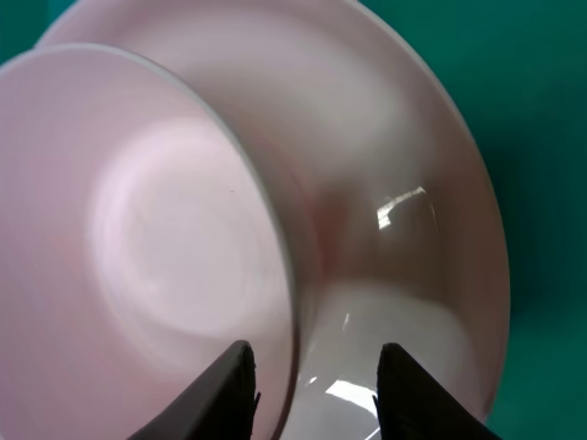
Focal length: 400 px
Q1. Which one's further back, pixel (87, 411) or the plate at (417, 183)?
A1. Pixel (87, 411).

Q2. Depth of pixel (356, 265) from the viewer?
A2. 4.7 inches.

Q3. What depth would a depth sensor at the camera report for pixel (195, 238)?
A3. 5.5 inches.

